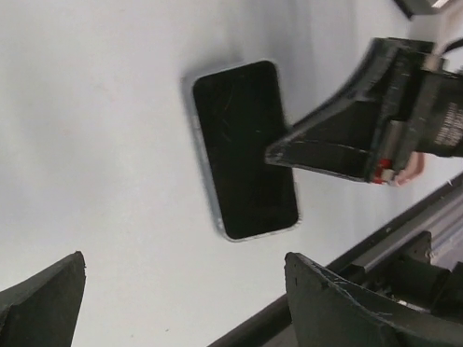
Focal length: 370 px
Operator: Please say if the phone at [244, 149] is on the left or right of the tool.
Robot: Right
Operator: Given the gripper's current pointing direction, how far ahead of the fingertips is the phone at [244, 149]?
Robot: Approximately 16.5 cm
